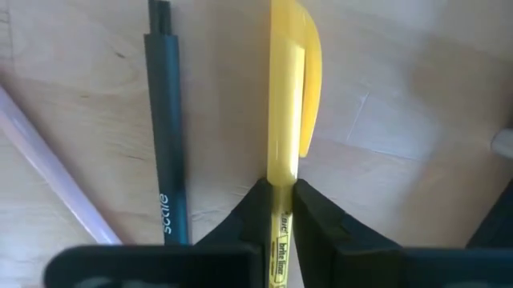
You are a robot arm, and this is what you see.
To line up with the pale pencil seen at (x=56, y=168), should the gripper sidestep left or right? Answer: Left.
Toward the pale pencil seen at (x=56, y=168): must the black pen seen at (x=167, y=128) shift left or right in the frame? Answer: Left.
Which vertical direction in the image should the gripper move in to avoid contact with the yellow pen seen at (x=287, y=120)? Answer: Down.
Where the yellow pen seen at (x=287, y=120) is the reference, is the pale pencil seen at (x=56, y=168) right or left of it in the photo? Answer: Left.
Picture-wise, does getting the yellow pen seen at (x=287, y=120) to the pale pencil seen at (x=56, y=168) require moving it down or up? Answer: Down.
